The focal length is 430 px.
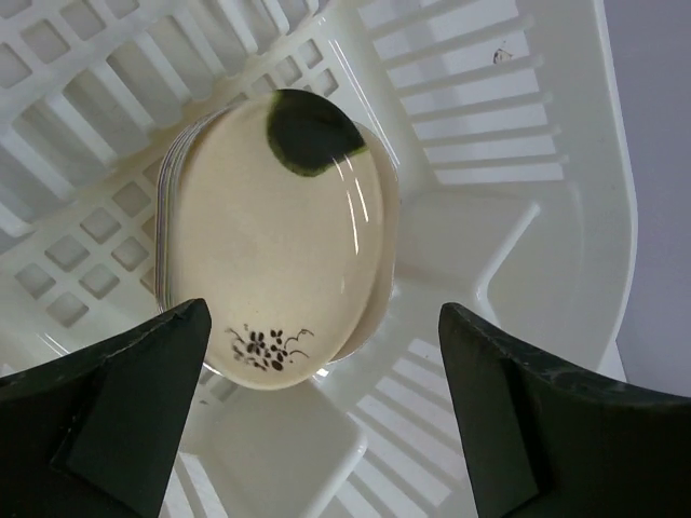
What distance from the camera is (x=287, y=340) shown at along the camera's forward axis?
0.227 meters

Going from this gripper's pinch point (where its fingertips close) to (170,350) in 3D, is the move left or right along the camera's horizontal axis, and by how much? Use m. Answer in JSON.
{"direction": "left", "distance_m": 0.041}

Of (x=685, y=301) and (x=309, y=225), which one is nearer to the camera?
(x=309, y=225)

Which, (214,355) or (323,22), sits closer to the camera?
(214,355)

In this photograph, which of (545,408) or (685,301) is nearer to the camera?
(545,408)

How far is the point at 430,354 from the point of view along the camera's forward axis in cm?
34.7

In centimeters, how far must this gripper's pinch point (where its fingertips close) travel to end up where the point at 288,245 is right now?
7.8

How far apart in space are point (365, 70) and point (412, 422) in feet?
0.846

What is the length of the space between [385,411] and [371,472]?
0.054m

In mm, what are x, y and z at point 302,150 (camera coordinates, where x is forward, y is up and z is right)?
(215, 57, -17)

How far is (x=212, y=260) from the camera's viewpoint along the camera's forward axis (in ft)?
0.638

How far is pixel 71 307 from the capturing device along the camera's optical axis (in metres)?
0.227

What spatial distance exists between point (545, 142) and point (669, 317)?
61.8 cm

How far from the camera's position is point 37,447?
0.067 meters

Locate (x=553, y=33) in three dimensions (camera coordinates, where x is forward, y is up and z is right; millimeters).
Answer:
(217, 118, 112)

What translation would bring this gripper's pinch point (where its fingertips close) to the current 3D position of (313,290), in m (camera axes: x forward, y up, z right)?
(0.085, 0.001, -0.008)

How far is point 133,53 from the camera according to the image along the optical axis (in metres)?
0.209

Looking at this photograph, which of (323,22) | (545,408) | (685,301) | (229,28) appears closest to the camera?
(545,408)

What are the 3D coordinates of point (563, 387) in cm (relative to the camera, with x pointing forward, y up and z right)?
(7.3, -2.2, 3.9)

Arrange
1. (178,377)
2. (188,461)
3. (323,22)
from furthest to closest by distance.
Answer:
(323,22)
(188,461)
(178,377)

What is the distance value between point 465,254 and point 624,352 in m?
0.742

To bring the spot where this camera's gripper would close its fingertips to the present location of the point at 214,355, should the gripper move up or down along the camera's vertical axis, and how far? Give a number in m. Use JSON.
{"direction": "down", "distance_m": 0.027}

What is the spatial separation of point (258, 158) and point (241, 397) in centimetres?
17.6

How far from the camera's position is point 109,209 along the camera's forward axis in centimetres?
23.1

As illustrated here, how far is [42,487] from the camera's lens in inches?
2.79

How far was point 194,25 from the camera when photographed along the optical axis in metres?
0.219

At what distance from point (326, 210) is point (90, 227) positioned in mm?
128
